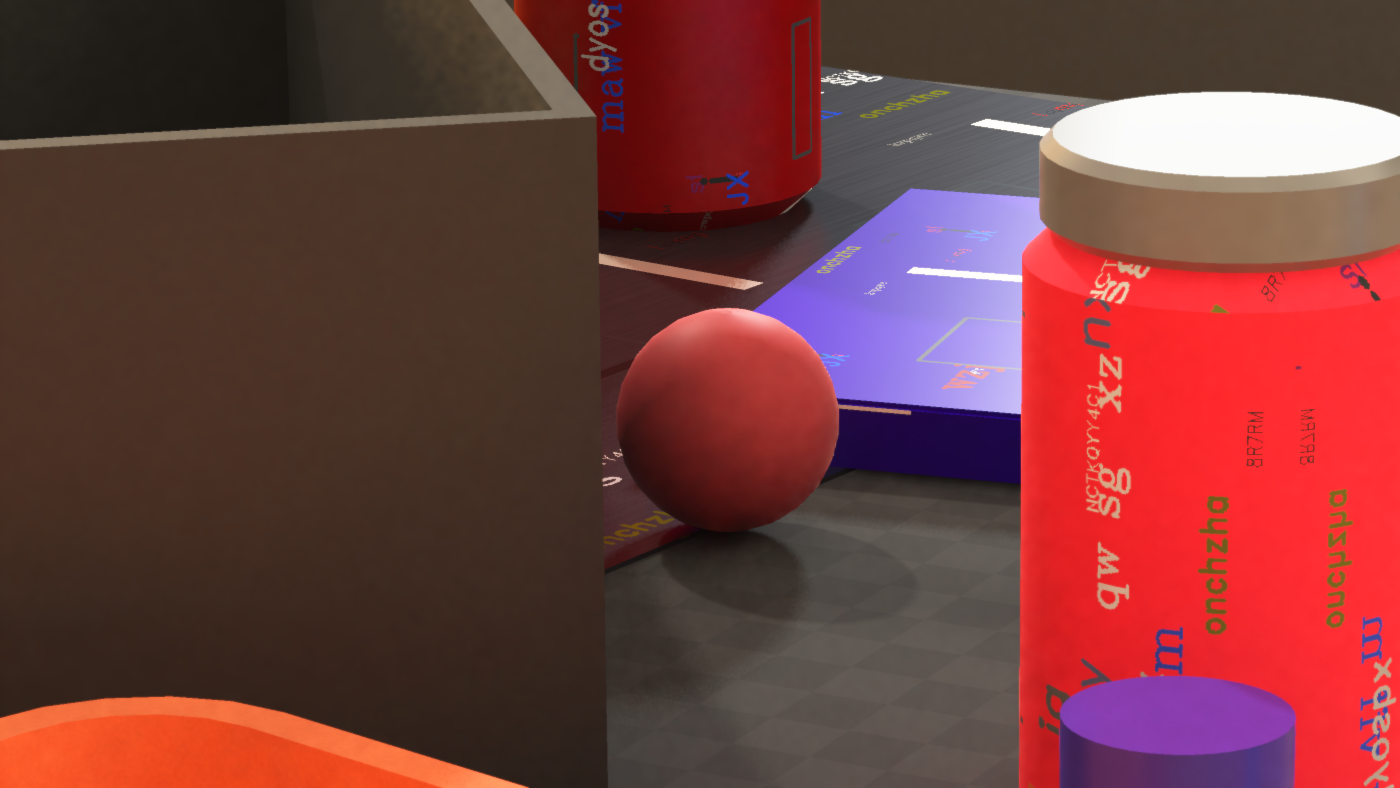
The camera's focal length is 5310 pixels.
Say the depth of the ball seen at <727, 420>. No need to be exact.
1.00 metres
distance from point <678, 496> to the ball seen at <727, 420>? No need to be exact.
0.02 metres
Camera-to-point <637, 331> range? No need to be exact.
1.16 metres
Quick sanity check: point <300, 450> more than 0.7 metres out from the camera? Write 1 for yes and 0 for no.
1
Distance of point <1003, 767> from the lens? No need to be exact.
0.90 metres
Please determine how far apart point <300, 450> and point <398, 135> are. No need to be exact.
0.05 metres
